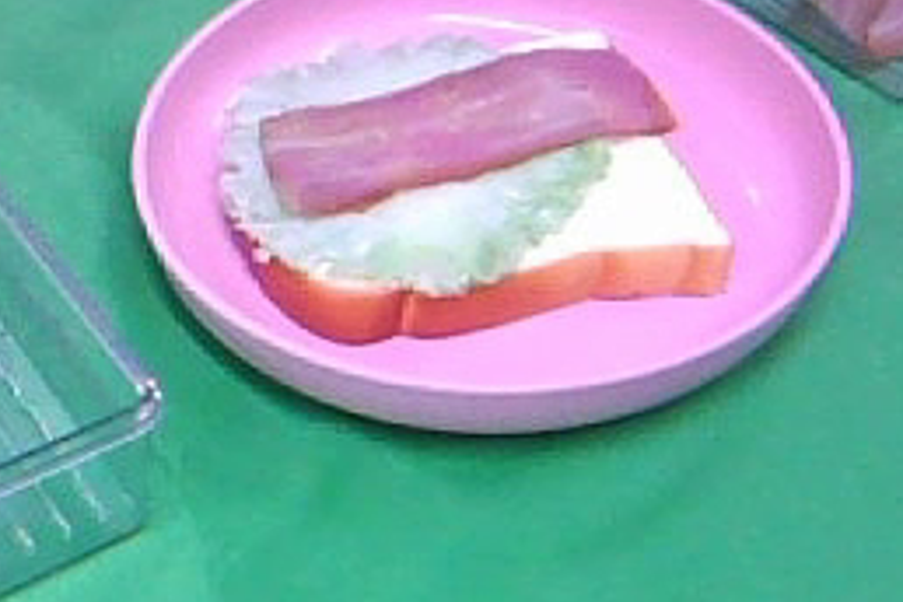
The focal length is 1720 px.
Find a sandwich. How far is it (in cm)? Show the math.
Pixel: (428, 187)
Edge pixels: (227, 211), (678, 157)
Size in pixels = sqrt((678 - 227)^2 + (211 - 157)^2) = 454 px
Real size ≈ 13.7 cm
Distance = focal length * real size / size in pixels = 1720 * 13.7 / 454 = 51.9 cm
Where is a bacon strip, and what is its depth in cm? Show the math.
Pixel: (505, 110)
Edge pixels: (271, 170), (645, 77)
Size in pixels = sqrt((645 - 271)^2 + (170 - 77)^2) = 385 px
Real size ≈ 12.4 cm
Distance = focal length * real size / size in pixels = 1720 * 12.4 / 385 = 55.4 cm
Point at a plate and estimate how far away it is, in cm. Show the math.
Pixel: (761, 138)
Edge pixels: (134, 187), (848, 187)
Size in pixels = 848 - 134 = 714 px
Real size ≈ 20.7 cm
Distance = focal length * real size / size in pixels = 1720 * 20.7 / 714 = 49.9 cm
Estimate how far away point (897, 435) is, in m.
0.477
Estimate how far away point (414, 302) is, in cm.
49.2
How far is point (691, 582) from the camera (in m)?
0.446
